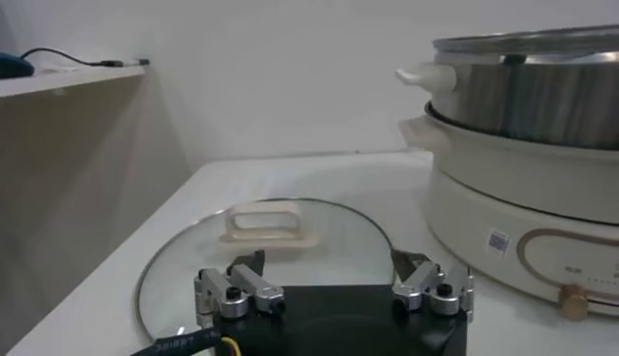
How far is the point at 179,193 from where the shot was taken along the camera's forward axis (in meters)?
0.561

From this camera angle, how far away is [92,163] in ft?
2.337

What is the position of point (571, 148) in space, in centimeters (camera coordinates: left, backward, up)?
(-17.8, -21.7, 2.2)

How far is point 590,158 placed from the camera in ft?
0.706

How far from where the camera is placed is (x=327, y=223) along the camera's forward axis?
0.424 m

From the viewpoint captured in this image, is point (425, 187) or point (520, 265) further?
point (425, 187)

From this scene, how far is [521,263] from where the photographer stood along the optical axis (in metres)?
0.270

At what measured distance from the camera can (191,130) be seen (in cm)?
67.4

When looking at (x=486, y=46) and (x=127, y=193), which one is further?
(x=127, y=193)

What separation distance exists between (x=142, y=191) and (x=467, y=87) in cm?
71.2

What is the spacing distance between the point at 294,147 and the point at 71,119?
48.3cm

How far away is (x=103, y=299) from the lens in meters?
0.332

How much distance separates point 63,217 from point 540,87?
38.01 inches

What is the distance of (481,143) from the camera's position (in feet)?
0.880

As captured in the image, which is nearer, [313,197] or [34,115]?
[313,197]

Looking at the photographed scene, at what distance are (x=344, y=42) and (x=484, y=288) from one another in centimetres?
46.8

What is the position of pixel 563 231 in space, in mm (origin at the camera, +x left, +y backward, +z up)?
(-194, -243, -39)
